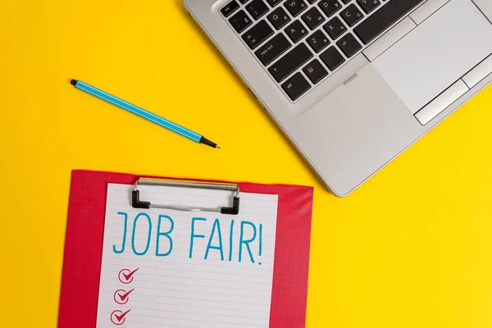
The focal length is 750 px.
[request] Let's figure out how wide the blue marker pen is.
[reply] 7 mm
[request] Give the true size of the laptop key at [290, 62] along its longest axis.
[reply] 40 mm
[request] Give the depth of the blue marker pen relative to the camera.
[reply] 705 mm
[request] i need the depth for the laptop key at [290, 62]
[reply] 669 mm
